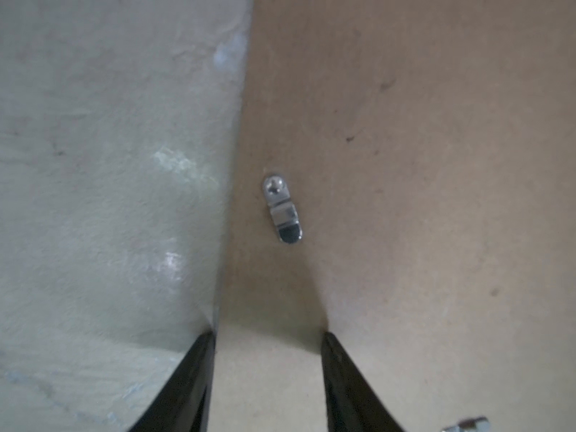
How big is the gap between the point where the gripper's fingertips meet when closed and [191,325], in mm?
30

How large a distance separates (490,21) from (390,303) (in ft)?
0.302

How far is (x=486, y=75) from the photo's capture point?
79 mm

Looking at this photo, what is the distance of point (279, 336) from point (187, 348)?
38 millimetres

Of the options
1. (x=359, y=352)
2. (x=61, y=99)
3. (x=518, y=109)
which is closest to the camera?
(x=61, y=99)

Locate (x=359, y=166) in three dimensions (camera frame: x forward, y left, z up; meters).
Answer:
(0.082, -0.023, 0.016)

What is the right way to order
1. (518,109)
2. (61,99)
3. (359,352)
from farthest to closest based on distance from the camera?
(359,352) → (518,109) → (61,99)

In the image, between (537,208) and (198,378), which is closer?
(198,378)

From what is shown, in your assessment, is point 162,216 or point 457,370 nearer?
point 162,216

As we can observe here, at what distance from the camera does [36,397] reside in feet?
0.303

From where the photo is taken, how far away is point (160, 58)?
0.210 ft

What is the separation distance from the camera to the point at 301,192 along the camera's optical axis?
82 millimetres

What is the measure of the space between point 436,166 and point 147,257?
10.3cm

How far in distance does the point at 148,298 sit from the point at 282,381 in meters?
0.066

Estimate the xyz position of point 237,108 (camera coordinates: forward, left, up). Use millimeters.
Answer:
(71, 16, 30)

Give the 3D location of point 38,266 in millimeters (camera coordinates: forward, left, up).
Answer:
(76, 86, -17)

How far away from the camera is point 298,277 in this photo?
9.2cm

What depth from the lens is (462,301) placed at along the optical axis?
107 millimetres

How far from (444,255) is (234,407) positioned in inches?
4.19

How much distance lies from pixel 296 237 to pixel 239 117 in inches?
1.63

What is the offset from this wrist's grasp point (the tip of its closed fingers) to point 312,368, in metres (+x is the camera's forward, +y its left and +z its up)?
(0.012, -0.020, -0.013)

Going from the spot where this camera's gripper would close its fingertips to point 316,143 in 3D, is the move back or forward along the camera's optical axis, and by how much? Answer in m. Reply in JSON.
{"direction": "back", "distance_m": 0.017}

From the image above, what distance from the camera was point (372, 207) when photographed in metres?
0.088

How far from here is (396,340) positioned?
10.9cm

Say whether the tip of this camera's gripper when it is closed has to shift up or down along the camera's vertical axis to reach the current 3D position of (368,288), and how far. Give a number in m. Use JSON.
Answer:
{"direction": "up", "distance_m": 0.022}

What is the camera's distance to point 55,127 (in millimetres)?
65
